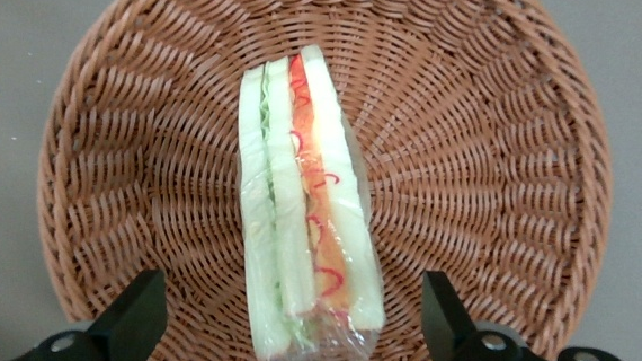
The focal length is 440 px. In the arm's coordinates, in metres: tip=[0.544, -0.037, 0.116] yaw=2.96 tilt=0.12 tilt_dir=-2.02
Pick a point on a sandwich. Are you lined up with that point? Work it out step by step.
Sandwich: pixel (304, 222)
Spot straight below the gripper: (297, 277)
Error right in the image ≈ 0.003 m
Error up in the image ≈ 0.019 m
Image right, in the arm's axes = (cos(yaw), sin(yaw)) = (cos(2.96), sin(2.96)) = (-0.984, 0.181)
Image up, in the arm's axes = (-sin(yaw), cos(yaw)) = (-0.181, -0.984)
Move = error right * image right + error up * image up = 0.003 * (-0.984, 0.181) + 0.019 * (-0.181, -0.984) = (-0.006, -0.018) m
Goal = tip + move = (0.544, -0.037) + (-0.006, -0.018) = (0.538, -0.055) m
Distance to move = sqrt((-0.006)^2 + (-0.018)^2) = 0.019 m
Lined up (within 0.02 m)? 0.019 < 0.02, so yes
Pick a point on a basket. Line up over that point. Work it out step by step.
Basket: pixel (484, 144)
Spot straight below the gripper: (297, 277)
Error right in the image ≈ 0.109 m
Error up in the image ≈ 0.041 m
Image right, in the arm's axes = (cos(yaw), sin(yaw)) = (cos(2.96), sin(2.96)) = (-0.984, 0.181)
Image up, in the arm's axes = (-sin(yaw), cos(yaw)) = (-0.181, -0.984)
Move = error right * image right + error up * image up = 0.109 * (-0.984, 0.181) + 0.041 * (-0.181, -0.984) = (-0.115, -0.021) m
Goal = tip + move = (0.544, -0.037) + (-0.115, -0.021) = (0.429, -0.058) m
Distance to move = sqrt((-0.115)^2 + (-0.021)^2) = 0.117 m
Lined up before moving (within 0.02 m)? 0.117 >= 0.02, so no
